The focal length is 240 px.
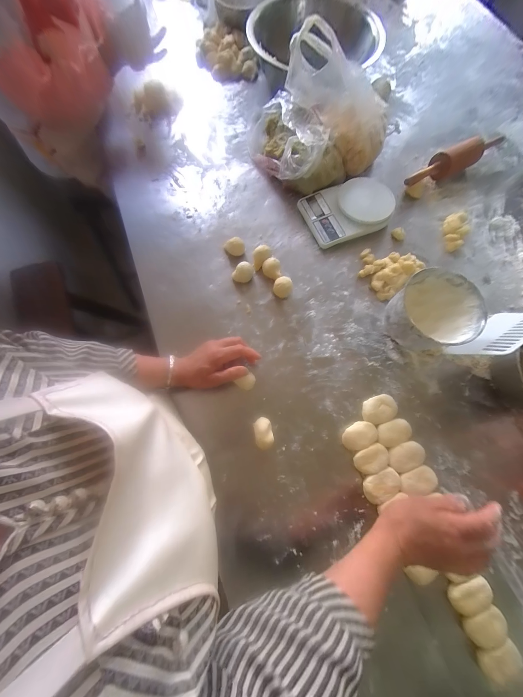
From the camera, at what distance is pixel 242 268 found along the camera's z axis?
0.521 metres

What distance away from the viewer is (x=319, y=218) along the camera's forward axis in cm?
57.4

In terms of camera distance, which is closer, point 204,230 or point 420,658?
point 420,658

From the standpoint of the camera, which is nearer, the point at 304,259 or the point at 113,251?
the point at 304,259

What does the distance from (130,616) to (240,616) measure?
0.699 ft

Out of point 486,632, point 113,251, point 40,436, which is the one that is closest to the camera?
point 40,436

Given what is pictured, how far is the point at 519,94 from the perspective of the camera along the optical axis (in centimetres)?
73.3

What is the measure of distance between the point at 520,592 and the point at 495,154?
3.315 ft

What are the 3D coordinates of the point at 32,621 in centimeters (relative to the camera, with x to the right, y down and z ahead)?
(-12.4, 14.7, 12.7)

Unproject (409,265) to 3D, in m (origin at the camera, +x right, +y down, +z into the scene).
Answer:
(0.322, -0.181, 0.512)

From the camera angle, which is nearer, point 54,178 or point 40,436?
point 40,436

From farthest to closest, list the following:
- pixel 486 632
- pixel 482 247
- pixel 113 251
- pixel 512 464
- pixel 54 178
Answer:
pixel 113 251
pixel 54 178
pixel 482 247
pixel 512 464
pixel 486 632

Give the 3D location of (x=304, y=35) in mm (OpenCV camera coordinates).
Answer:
(87, -635, 478)

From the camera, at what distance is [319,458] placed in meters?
0.443

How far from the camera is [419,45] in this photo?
77.8 cm

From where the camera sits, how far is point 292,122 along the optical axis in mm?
569

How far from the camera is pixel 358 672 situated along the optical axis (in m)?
0.238

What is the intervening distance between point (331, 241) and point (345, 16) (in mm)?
661

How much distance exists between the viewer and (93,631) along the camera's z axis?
0.133m

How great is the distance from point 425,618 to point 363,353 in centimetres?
44.1

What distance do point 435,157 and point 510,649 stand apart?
0.966m

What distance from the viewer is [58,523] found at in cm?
15.9

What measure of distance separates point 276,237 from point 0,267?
3.642 ft
